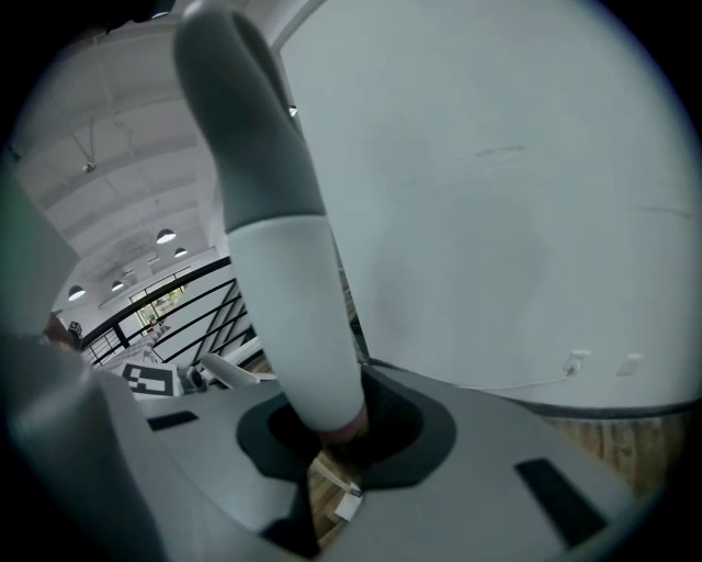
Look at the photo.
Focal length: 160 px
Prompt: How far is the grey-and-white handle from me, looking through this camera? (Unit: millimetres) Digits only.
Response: 58

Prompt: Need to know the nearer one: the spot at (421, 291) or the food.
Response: No food visible.

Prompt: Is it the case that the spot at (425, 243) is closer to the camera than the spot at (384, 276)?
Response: Yes.

